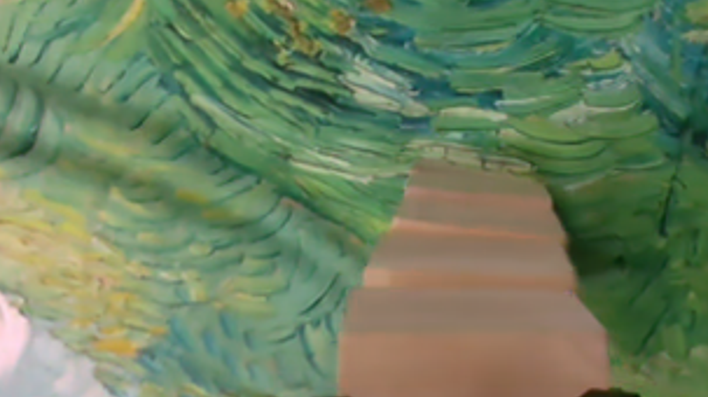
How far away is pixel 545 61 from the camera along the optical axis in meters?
0.517

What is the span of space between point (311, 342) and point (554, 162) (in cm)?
15.3

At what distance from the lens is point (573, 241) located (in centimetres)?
52.4

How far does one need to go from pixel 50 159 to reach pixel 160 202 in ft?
0.190

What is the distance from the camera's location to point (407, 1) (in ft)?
1.708

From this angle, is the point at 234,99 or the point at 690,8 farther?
the point at 234,99

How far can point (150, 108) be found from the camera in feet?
1.777

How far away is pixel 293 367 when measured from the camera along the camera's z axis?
1.803ft

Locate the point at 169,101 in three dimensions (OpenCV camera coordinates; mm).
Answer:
(-91, -49, 540)

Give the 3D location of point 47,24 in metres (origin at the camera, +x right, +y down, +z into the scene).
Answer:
(-0.150, -0.087, 0.542)

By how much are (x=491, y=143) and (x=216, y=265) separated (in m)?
0.152

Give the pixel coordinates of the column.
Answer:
(468,300)

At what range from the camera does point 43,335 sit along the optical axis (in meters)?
0.562

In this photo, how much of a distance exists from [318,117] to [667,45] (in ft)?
0.585

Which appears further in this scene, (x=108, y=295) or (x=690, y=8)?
(x=108, y=295)

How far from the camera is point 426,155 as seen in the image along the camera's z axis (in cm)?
53.0

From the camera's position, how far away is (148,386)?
0.559m
